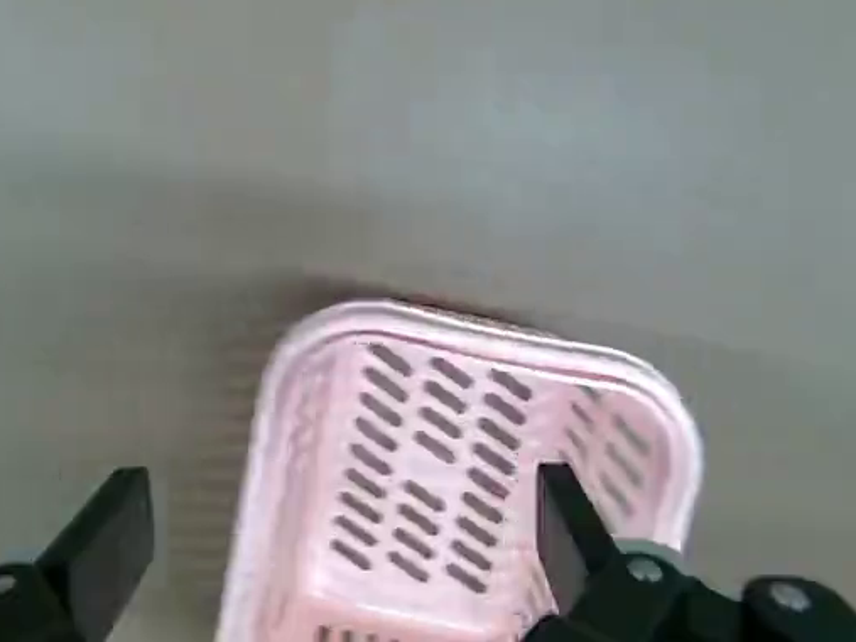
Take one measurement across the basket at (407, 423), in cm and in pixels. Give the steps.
Real size ≈ 20.1 cm
Edge pixels: (249, 462), (685, 538)
Apparent size = √((685 - 249)² + (538 - 462)²) = 443 px
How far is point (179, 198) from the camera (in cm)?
43.8
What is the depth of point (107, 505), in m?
0.121
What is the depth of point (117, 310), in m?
0.448
